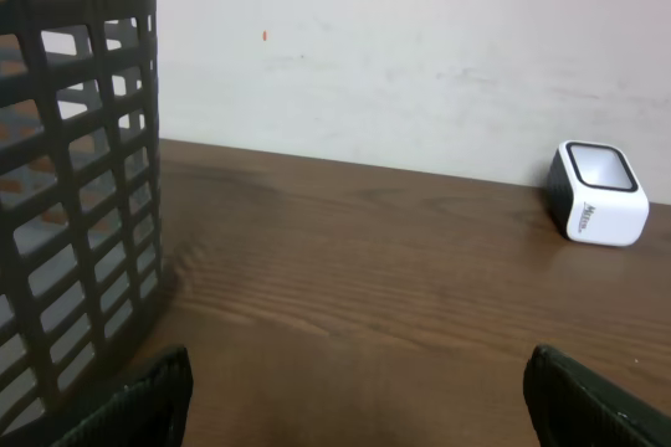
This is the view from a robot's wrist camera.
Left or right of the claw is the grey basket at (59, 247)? That's left.
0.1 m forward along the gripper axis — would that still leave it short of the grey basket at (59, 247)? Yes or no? no
